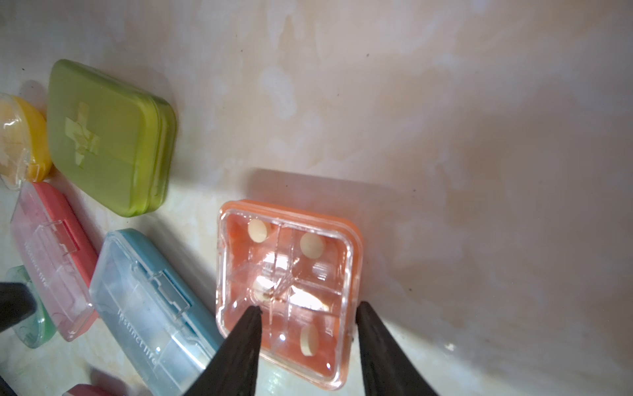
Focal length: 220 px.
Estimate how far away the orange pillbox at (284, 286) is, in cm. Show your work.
Real size ≈ 6.4 cm
Opposite edges: (275, 363), (295, 209)
Size in pixels = √((295 - 275)² + (363 - 209)²) = 155 px
Distance = focal length · real size / size in pixels = 220 · 6.4 / 155 = 9.1 cm
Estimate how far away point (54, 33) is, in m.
0.175
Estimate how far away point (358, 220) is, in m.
0.105
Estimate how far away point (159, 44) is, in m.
0.136
